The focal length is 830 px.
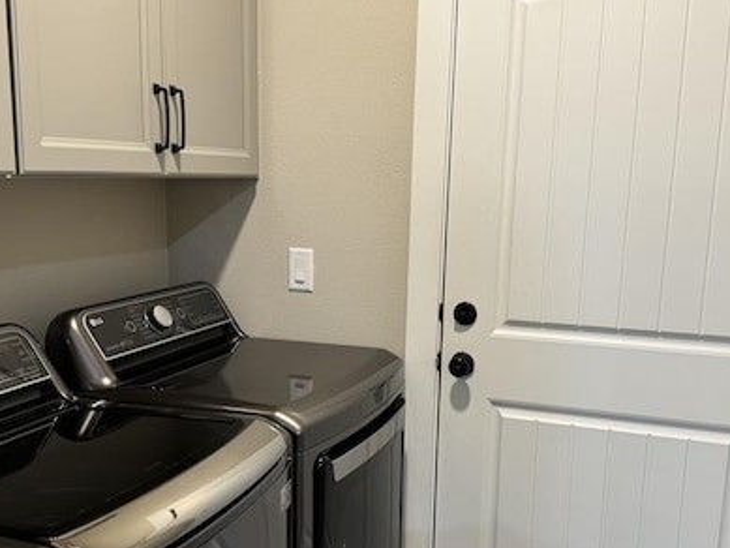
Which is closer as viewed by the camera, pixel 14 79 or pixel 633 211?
pixel 14 79

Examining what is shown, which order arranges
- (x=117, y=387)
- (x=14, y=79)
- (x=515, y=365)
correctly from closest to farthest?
1. (x=14, y=79)
2. (x=117, y=387)
3. (x=515, y=365)

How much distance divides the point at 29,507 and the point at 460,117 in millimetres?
1412

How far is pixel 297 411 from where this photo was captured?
1652mm

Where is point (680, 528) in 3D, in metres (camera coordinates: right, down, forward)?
(0.80, 0.65, 2.06)

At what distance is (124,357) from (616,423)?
123 cm

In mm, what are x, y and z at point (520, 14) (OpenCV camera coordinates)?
(378, -626, 2060)

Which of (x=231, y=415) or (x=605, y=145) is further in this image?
(x=605, y=145)

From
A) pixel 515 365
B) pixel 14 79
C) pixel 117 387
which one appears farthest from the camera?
pixel 515 365

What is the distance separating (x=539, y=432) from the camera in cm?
215

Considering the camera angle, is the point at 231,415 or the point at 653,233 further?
the point at 653,233

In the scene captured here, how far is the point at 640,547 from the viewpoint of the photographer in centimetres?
209

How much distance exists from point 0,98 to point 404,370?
3.95 feet

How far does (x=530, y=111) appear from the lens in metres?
2.08

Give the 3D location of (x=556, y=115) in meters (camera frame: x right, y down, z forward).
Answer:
(0.47, -0.38, 2.05)

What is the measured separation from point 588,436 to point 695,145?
0.76m

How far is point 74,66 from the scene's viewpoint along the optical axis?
1.60m

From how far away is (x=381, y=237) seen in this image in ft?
7.42

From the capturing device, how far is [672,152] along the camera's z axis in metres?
1.97

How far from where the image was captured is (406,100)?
220 cm

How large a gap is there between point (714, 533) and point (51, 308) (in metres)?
1.75

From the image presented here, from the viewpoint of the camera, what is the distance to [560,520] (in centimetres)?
215

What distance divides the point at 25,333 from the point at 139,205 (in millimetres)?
716
